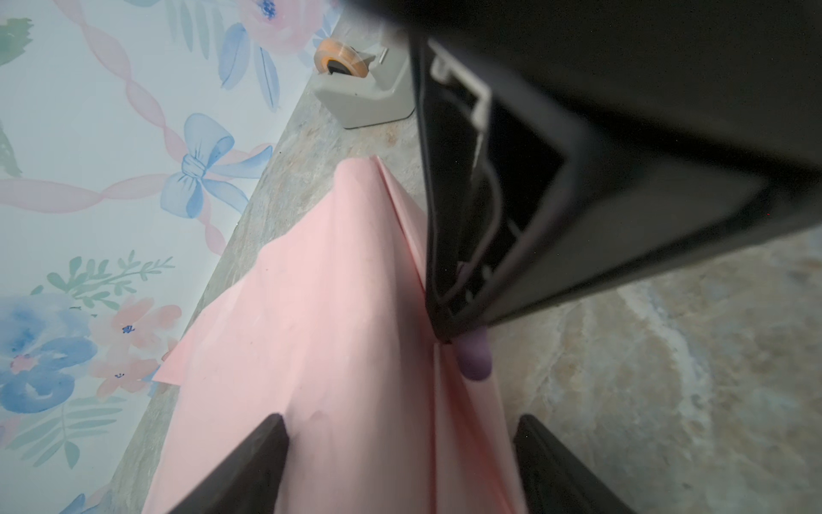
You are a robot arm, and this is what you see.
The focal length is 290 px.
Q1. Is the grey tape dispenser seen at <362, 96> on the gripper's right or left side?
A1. left

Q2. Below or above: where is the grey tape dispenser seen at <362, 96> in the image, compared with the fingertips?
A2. above

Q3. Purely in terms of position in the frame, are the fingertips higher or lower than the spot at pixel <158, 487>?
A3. higher

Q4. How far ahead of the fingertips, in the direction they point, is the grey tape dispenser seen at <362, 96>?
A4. 217 mm

